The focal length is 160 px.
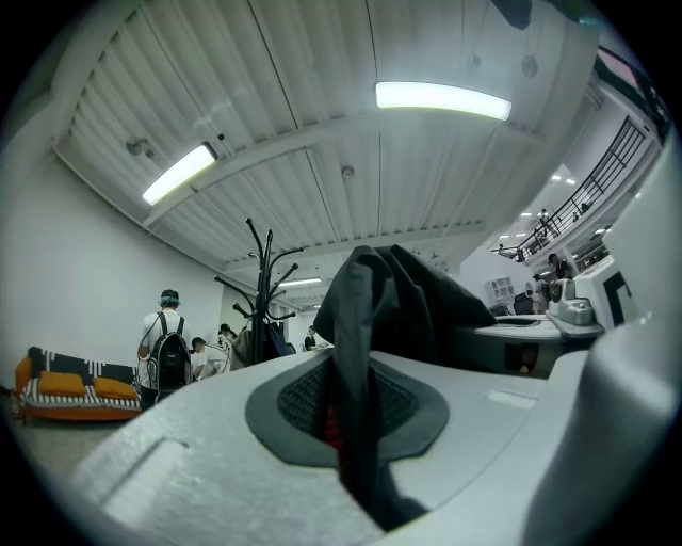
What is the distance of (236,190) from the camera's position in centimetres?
163.9

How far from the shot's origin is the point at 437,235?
2690mm

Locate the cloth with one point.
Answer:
(368,319)

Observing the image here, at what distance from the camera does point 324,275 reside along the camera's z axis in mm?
4406

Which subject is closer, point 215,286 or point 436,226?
point 436,226

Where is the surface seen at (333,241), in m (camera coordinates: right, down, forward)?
(-0.148, -0.533, 2.930)

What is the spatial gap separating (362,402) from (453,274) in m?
5.215

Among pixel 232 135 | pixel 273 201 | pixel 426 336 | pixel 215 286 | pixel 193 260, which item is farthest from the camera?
pixel 215 286

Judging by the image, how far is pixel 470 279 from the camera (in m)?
4.036

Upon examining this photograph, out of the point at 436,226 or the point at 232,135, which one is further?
the point at 436,226

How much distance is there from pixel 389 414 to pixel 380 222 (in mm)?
2661

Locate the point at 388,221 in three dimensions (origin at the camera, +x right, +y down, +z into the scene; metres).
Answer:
(0.770, -0.799, 2.496)

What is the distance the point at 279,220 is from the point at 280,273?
2.036 meters

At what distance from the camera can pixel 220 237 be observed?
240.1cm

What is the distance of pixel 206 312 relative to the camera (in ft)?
9.258

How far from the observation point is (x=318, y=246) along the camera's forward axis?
299.2 centimetres

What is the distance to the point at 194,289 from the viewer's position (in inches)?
102.16

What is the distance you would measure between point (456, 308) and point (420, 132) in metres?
1.854
